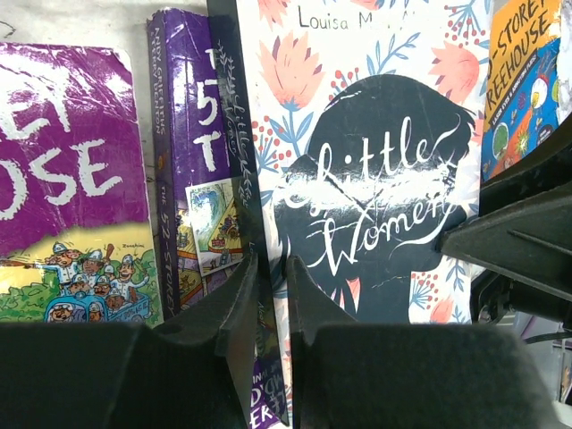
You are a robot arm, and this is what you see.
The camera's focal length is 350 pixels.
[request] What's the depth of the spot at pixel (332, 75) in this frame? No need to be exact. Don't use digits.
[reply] Fourteen centimetres.
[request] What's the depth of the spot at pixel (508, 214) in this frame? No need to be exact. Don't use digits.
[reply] Eighteen centimetres.
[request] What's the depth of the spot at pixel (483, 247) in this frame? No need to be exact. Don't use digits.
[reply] Nineteen centimetres.
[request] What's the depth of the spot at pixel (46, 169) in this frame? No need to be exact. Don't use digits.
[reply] Ten centimetres.
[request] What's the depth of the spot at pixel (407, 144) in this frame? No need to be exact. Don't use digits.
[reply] Seventeen centimetres.
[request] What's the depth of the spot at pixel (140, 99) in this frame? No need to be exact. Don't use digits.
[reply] Fourteen centimetres.
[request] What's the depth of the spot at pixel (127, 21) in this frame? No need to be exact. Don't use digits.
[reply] Fourteen centimetres.
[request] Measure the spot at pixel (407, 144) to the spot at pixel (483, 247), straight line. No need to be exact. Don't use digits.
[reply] Seven centimetres.
